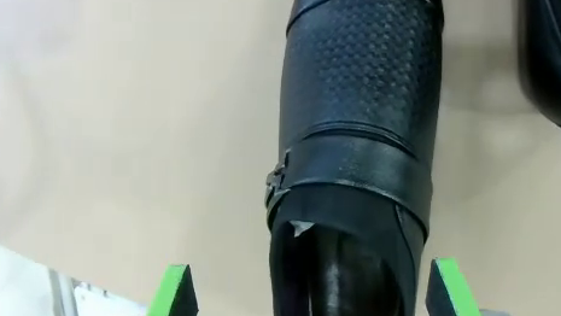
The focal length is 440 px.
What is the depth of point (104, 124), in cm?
31.4
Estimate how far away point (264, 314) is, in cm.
30.0
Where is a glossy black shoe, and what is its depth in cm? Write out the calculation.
Location: (358, 89)
Endpoints: (279, 143), (432, 155)
Span in pixels = √((432 - 279)² + (155 - 143)²) = 153 px
Real span ≈ 7.2 cm
Distance = focal length × real span / span in pixels = 440 × 7.2 / 153 = 20.7 cm
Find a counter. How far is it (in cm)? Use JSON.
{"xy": [99, 89], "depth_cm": 31.0}
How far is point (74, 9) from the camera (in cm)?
30.7
